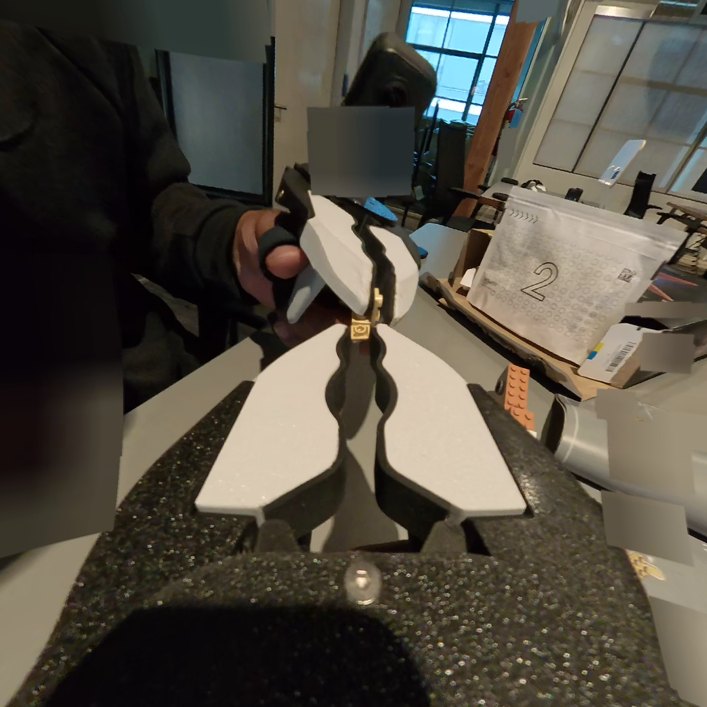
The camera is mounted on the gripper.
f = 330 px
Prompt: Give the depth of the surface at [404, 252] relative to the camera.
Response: 19.5 centimeters.

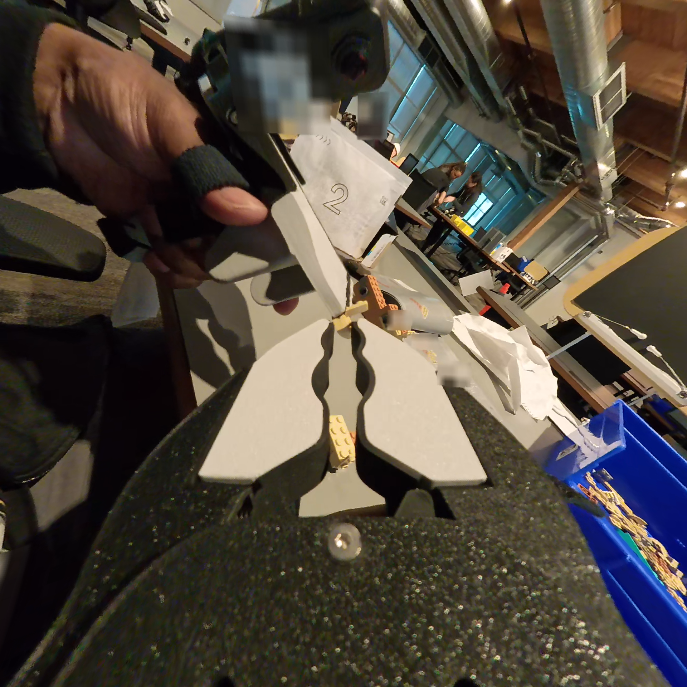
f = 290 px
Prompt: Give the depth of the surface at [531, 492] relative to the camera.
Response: 6.2 centimeters.

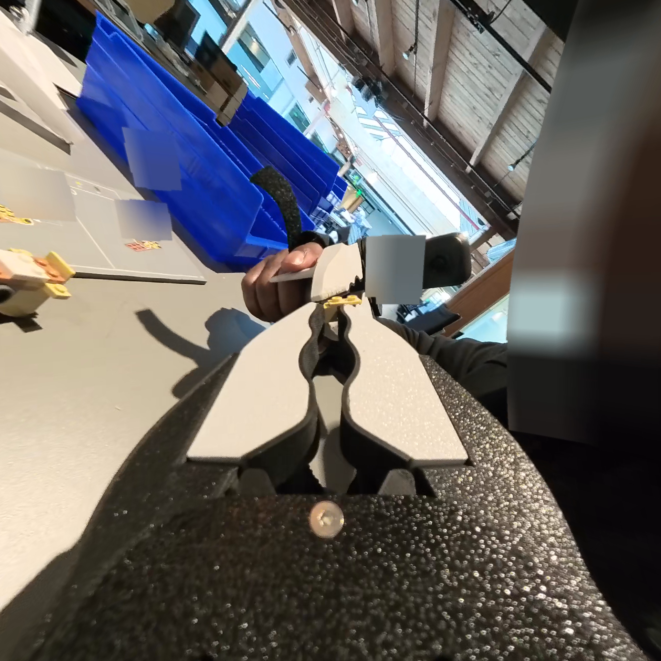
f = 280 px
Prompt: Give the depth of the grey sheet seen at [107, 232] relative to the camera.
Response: 23.3 centimeters.

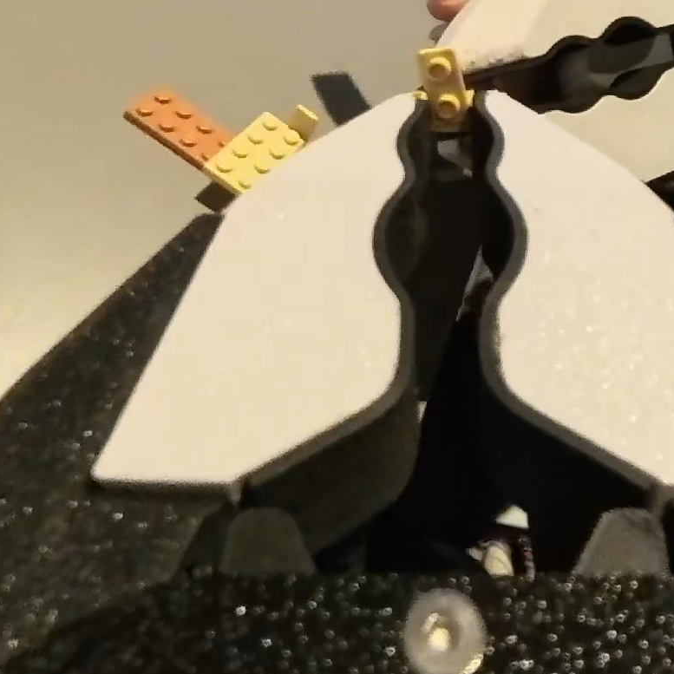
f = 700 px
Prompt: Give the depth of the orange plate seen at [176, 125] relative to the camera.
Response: 21.8 centimeters.

